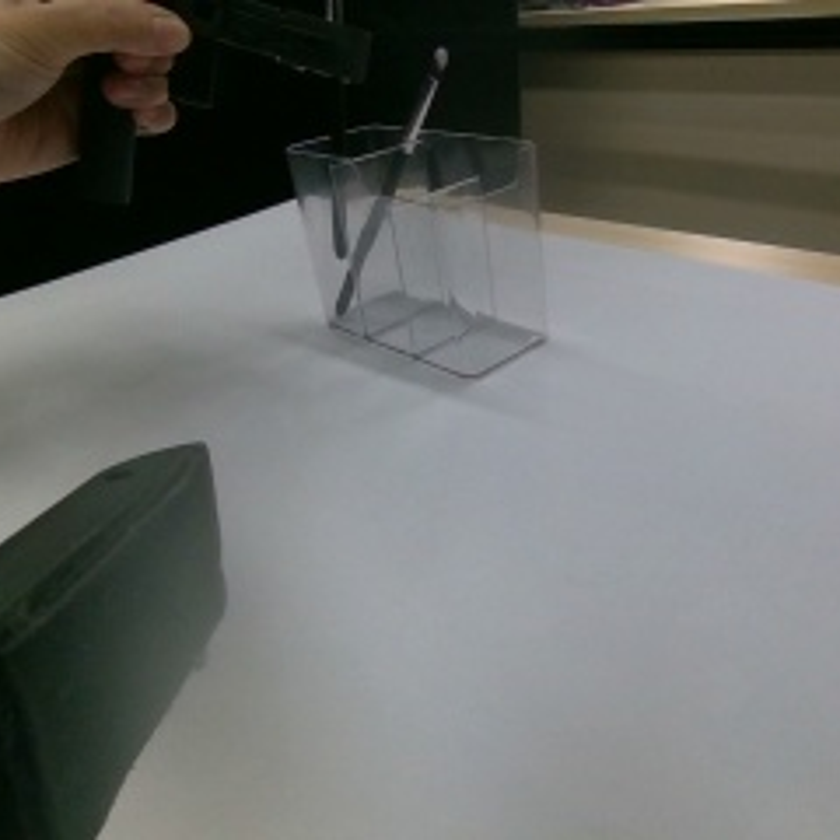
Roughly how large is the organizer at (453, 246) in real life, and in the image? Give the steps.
True size ~ 12.0 cm
Edges: (411, 141), (426, 365)
Size in the image = sqrt((426 - 411)**2 + (365 - 141)**2) = 225 px
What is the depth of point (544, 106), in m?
1.714
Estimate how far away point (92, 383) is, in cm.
40.3
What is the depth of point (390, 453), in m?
0.319
